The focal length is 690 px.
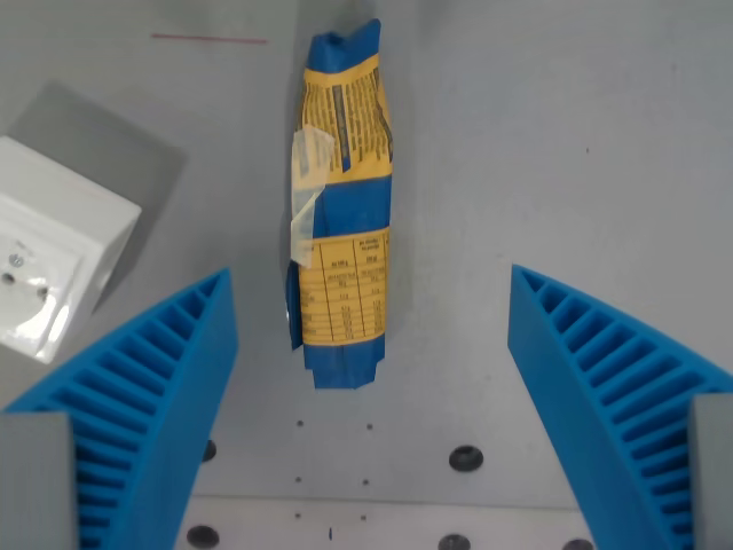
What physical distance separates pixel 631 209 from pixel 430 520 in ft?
0.66

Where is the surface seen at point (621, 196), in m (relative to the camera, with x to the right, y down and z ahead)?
(0.111, -0.038, 0.309)

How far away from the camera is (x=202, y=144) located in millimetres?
297

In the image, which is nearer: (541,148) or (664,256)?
(541,148)

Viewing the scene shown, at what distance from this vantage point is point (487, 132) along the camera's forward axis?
29.7 centimetres

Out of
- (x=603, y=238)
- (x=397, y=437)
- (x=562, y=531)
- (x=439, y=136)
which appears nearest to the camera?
(x=439, y=136)

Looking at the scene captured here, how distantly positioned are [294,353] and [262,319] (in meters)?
0.02

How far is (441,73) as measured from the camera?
28.6cm

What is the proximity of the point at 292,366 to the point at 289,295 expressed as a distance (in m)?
0.06

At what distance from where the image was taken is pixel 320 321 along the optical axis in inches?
11.80

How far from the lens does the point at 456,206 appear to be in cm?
31.1

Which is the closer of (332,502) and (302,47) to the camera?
(302,47)

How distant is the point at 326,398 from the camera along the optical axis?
0.35 meters

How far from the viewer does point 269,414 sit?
357mm

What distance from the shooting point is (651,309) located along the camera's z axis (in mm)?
333

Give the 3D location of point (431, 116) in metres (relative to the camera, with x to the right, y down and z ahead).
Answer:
(0.026, -0.070, 0.293)

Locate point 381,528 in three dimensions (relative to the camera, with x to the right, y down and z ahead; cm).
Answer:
(0.7, 13.8, 38.9)

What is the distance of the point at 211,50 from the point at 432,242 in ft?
0.41

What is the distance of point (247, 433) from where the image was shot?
0.36m

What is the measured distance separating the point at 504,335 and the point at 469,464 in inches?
3.15

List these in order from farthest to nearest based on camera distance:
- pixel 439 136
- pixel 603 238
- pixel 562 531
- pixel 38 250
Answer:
pixel 562 531, pixel 603 238, pixel 439 136, pixel 38 250

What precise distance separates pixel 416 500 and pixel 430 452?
1.30 inches
